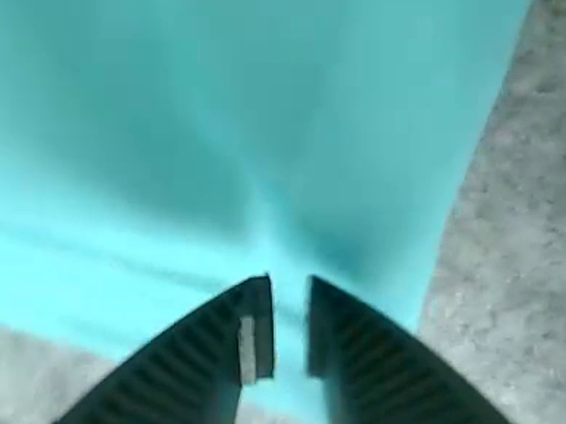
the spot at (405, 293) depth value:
0.150 metres.
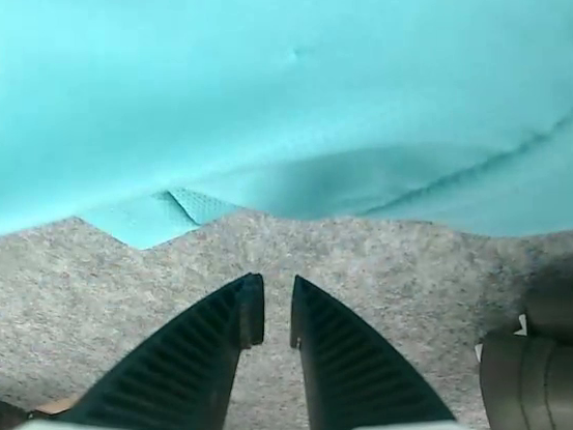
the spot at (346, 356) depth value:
0.099 metres.
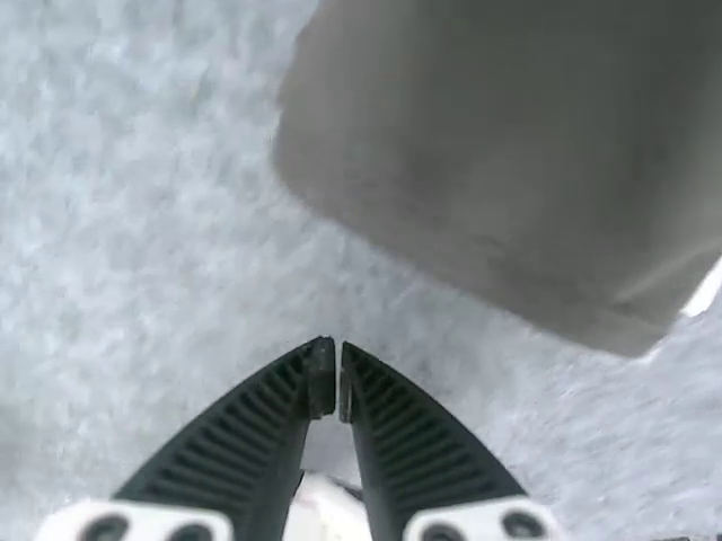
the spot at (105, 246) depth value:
0.210 metres.
